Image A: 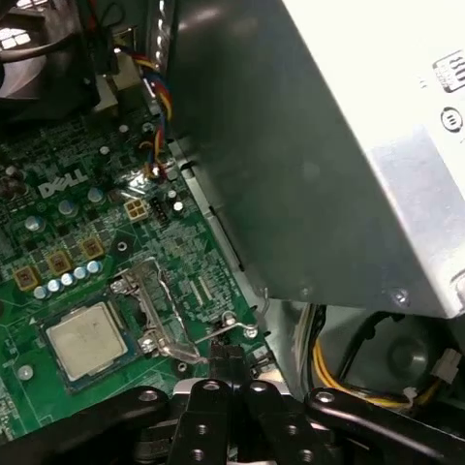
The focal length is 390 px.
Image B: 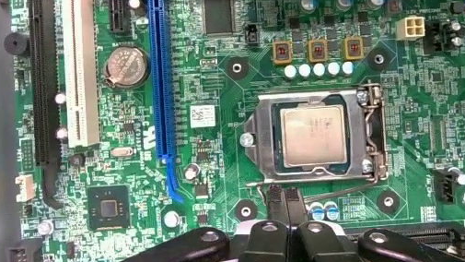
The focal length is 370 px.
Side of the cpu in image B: right.
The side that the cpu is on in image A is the left.
